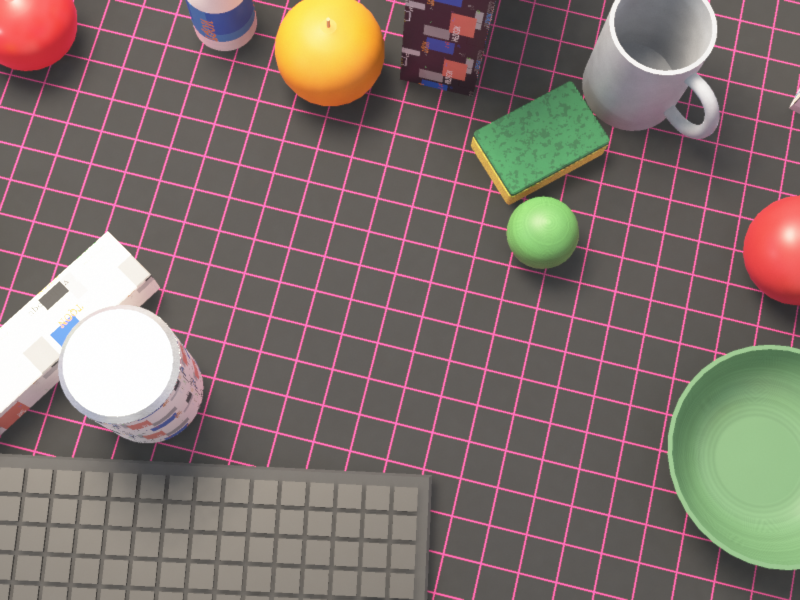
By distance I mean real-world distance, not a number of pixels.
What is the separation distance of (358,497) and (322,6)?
1.120ft

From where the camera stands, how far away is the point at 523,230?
0.774 m

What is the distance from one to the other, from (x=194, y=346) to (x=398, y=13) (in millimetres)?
300

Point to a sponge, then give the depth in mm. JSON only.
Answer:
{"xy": [539, 142], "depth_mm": 811}

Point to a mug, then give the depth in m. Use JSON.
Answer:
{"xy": [656, 47], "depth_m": 0.850}

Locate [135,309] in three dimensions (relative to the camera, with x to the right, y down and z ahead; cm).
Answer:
(-16.3, 0.6, 68.7)

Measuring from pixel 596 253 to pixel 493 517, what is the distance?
207mm

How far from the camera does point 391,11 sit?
860mm

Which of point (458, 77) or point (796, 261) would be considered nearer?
point (796, 261)

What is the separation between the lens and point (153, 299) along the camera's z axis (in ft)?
2.625

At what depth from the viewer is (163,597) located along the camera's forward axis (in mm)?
735

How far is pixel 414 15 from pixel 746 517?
16.22 inches

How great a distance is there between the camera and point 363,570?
0.746 meters

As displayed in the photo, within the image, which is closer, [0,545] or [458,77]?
[0,545]

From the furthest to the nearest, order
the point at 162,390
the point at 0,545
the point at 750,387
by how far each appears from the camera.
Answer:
1. the point at 750,387
2. the point at 0,545
3. the point at 162,390

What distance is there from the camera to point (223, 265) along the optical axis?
31.80 inches

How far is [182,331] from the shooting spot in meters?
0.795

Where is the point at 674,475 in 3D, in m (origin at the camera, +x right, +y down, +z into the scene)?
(0.182, 0.116, 0.739)

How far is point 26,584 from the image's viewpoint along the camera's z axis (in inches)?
29.01
